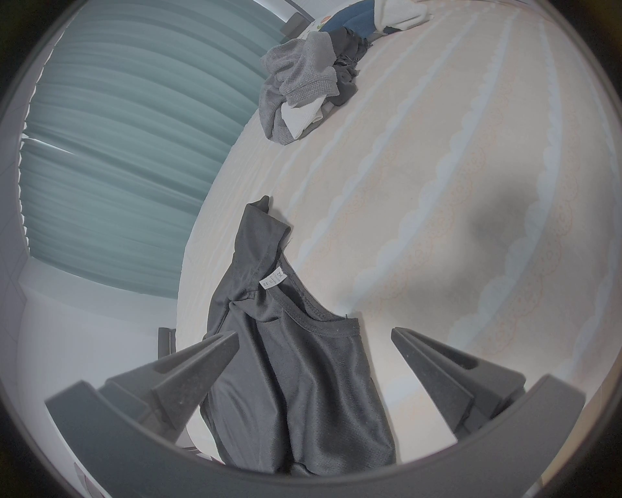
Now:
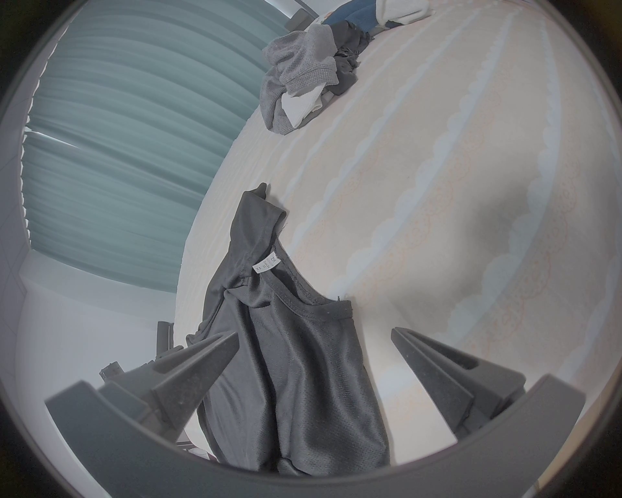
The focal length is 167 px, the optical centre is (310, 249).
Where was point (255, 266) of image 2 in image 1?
[261, 282]
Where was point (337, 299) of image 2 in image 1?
[345, 316]
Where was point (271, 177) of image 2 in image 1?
[273, 189]
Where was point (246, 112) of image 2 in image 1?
[243, 117]
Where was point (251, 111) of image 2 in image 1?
[249, 116]
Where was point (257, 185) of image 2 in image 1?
[259, 197]
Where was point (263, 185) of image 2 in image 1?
[266, 198]
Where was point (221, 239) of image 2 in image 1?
[223, 249]
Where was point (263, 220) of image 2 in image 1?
[268, 236]
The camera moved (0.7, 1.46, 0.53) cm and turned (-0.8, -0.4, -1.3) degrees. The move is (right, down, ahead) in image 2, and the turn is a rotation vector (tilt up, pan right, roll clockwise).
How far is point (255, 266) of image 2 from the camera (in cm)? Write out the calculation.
In image 1: (261, 282)
Lens distortion: small
Corrected for the turn = (261, 282) rotated by (0.8, 0.4, 1.3) degrees = (262, 278)
Disparity in y = 278 - 266 = 12 px
Pixels from centre = 278 - 249 = 29 px
Depth = (focal length · move down - pixels from centre · move ahead) / disparity = (167 · 1.46 - 29 · 0.53) / 12 = (243.82 - 15.37) / 12 = 228.45 / 12 = 19.0 cm
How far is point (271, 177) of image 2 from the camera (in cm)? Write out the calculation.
In image 1: (273, 189)
Lens distortion: small
Corrected for the turn = (273, 189) rotated by (0.8, 0.4, 1.3) degrees = (275, 186)
Disparity in y = 186 - 177 = 9 px, too small to triangulate
Depth by eye ≈ 26.7 cm
